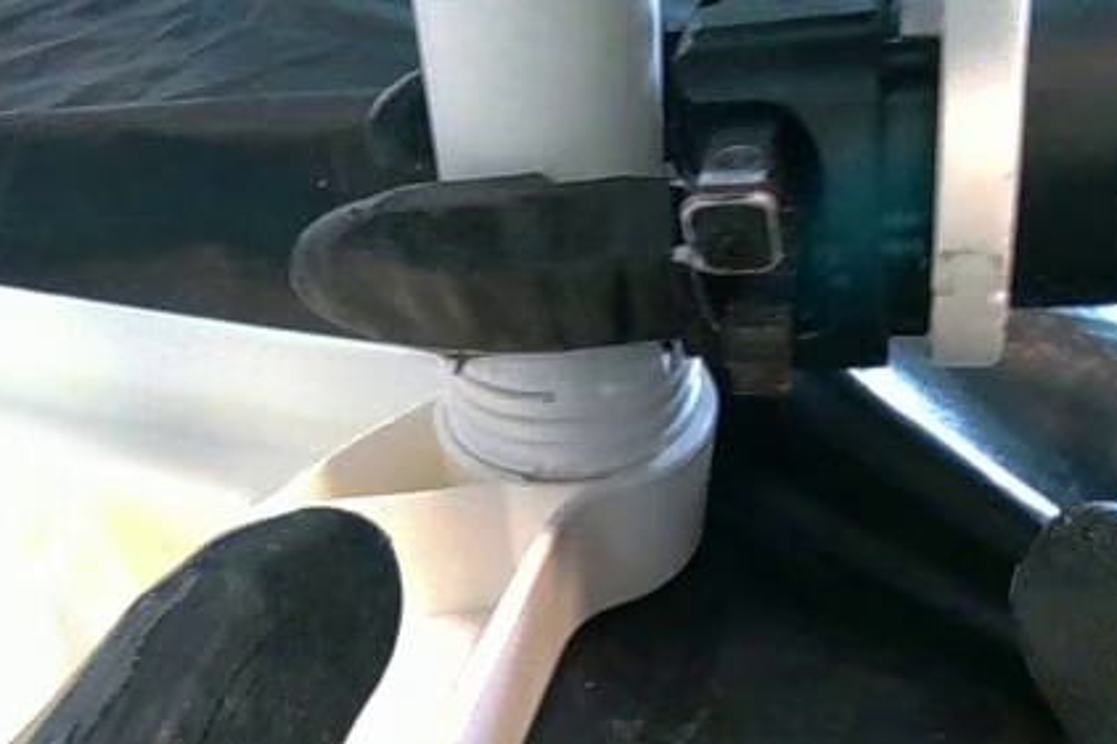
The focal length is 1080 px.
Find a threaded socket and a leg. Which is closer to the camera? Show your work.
Threaded socket: pixel (578, 446), depth ≈ 17.8 cm
Leg: pixel (525, 11), depth ≈ 14.7 cm
Depths: 14.7 < 17.8
Closer: leg
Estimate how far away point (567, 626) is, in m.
0.19
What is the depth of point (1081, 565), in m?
0.09
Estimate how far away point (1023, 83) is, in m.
0.13
